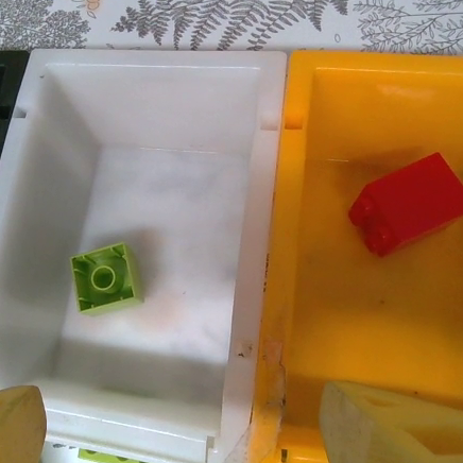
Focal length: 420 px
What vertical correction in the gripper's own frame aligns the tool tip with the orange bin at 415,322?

0.051 m down

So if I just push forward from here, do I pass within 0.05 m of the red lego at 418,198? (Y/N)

N

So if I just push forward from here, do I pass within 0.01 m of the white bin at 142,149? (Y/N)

N

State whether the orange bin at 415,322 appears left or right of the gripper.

Right

